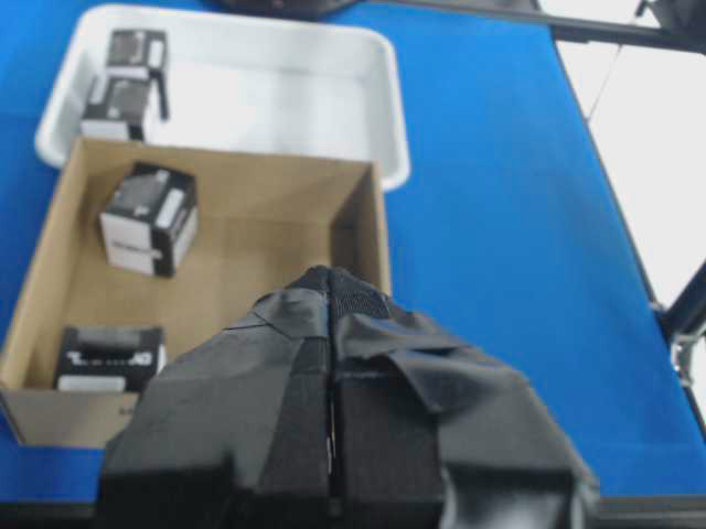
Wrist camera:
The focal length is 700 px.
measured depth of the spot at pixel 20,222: 53.4 centimetres
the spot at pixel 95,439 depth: 42.2 centimetres
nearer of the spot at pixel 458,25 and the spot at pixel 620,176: The spot at pixel 620,176
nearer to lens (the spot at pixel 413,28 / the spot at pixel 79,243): The spot at pixel 79,243
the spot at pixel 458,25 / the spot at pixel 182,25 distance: 32.0 centimetres
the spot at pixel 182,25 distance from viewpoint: 66.9 centimetres
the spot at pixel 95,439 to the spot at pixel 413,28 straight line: 56.9 centimetres
